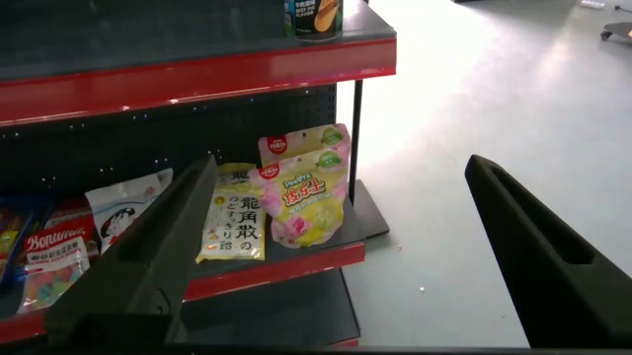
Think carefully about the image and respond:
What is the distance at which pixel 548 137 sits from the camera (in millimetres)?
1799

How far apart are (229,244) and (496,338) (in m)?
1.011

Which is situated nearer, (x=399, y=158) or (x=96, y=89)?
(x=96, y=89)

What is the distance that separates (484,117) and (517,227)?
6.717ft

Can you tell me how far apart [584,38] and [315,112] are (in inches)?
112.13

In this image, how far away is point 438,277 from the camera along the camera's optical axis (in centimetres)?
125.4

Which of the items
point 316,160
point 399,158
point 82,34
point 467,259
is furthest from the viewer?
point 399,158

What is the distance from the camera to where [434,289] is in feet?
4.007

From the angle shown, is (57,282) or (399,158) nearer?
(57,282)

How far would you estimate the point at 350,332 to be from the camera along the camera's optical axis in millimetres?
930

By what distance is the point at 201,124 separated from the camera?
0.720 meters

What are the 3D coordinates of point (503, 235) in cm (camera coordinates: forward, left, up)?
(10.2, -5.9, -1.8)

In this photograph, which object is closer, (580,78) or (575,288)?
(575,288)

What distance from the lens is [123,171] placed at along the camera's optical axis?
75.8cm

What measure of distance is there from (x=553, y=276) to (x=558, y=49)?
3050 mm

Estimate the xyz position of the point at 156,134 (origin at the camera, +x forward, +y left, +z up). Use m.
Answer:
(0.711, 0.354, 0.100)

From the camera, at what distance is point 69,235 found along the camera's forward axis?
2.049 feet

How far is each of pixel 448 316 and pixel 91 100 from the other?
1232 millimetres

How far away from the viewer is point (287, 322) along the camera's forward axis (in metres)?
0.948

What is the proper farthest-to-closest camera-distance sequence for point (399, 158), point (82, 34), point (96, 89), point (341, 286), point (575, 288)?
point (399, 158)
point (341, 286)
point (82, 34)
point (96, 89)
point (575, 288)

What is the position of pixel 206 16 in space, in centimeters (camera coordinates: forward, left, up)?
(41.4, 14.2, 21.2)

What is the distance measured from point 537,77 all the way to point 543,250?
260.8cm

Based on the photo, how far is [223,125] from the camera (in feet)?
2.412
